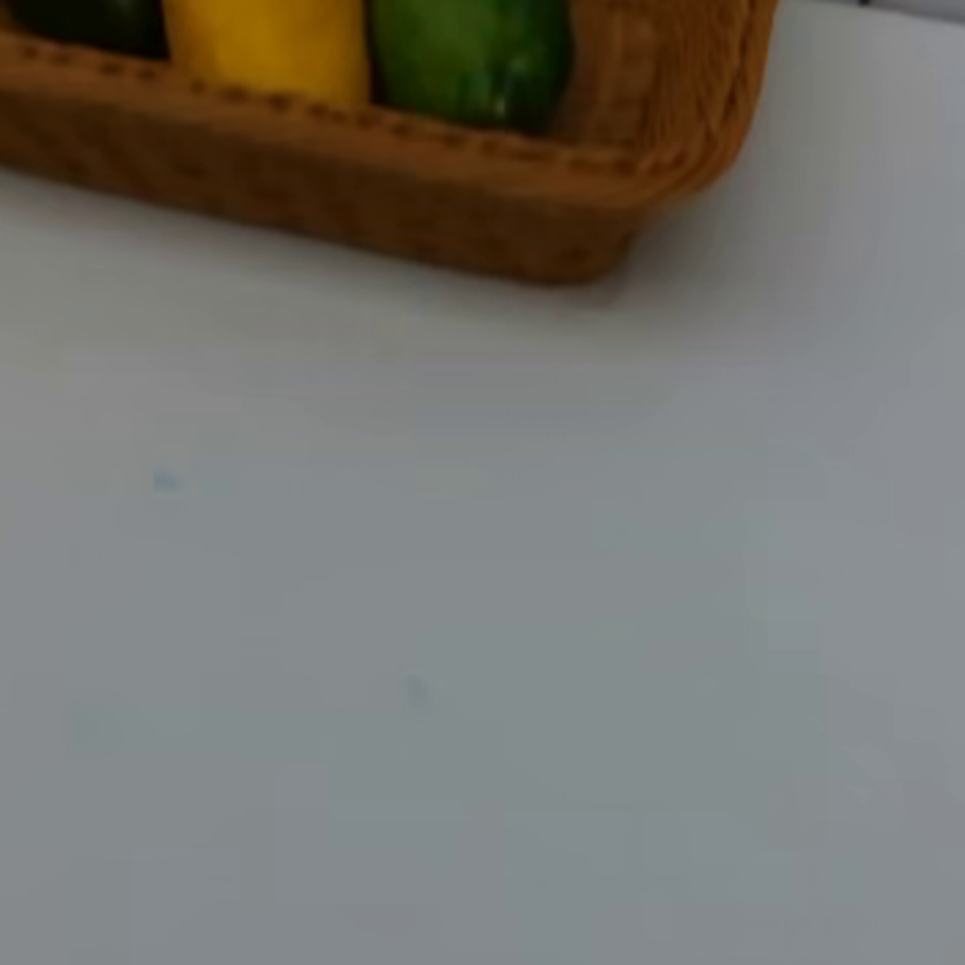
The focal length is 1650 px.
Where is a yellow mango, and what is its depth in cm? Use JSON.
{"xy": [248, 28], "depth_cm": 50.0}
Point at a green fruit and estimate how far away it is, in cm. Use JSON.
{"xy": [475, 47], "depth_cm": 50.2}
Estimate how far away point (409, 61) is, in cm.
50.9
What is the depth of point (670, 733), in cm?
44.0
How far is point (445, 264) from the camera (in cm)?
54.0
